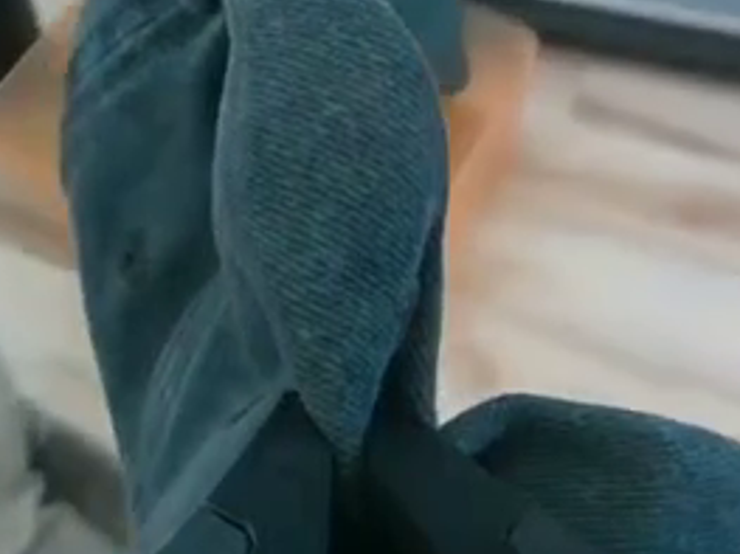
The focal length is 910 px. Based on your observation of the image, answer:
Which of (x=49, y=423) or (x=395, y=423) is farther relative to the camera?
(x=49, y=423)

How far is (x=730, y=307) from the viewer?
0.463 metres

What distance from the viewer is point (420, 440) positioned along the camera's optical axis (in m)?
0.091

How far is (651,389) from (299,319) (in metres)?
0.375

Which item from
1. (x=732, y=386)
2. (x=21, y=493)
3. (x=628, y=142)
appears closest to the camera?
(x=21, y=493)

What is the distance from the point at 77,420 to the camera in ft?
1.510

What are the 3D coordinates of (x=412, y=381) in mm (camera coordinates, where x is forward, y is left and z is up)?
(105, -4, -12)

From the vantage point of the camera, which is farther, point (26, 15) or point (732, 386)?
point (26, 15)

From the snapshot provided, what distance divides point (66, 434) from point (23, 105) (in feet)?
0.899

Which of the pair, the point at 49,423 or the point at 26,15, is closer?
the point at 49,423

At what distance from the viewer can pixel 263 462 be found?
83mm

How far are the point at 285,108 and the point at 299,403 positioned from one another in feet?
0.116

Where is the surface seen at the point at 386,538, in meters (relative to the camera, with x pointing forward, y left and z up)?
(0.082, -0.001, -0.023)

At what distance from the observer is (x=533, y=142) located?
1.693ft

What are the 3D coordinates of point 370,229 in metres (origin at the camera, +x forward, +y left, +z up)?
(0.105, 0.000, 0.005)

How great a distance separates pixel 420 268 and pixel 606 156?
1.376ft

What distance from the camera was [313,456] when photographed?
0.085m

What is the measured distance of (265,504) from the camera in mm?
74

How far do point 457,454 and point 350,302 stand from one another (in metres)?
0.022

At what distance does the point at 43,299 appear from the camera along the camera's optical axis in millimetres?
496

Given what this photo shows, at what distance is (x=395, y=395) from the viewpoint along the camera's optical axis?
10.3cm

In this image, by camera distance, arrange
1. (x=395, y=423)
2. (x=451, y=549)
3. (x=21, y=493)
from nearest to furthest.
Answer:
(x=451, y=549) → (x=395, y=423) → (x=21, y=493)
